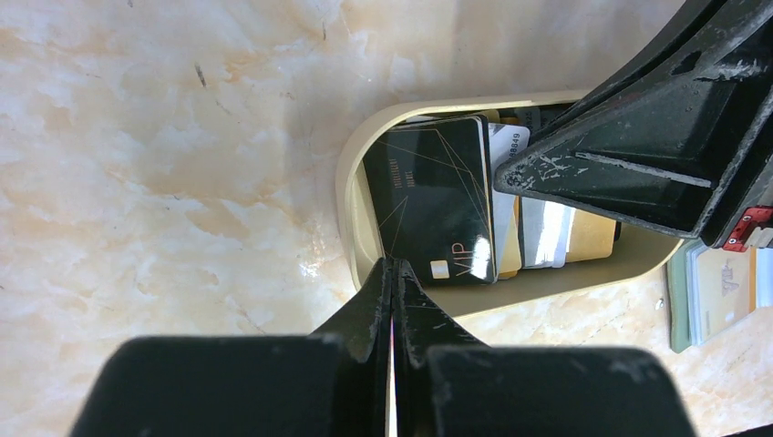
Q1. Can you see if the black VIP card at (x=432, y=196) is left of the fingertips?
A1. No.

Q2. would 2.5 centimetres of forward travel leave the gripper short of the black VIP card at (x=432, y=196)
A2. Yes.

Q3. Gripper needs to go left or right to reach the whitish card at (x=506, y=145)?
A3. Right for the whitish card at (x=506, y=145).

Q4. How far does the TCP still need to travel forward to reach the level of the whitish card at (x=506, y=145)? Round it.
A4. 0.05 metres more.

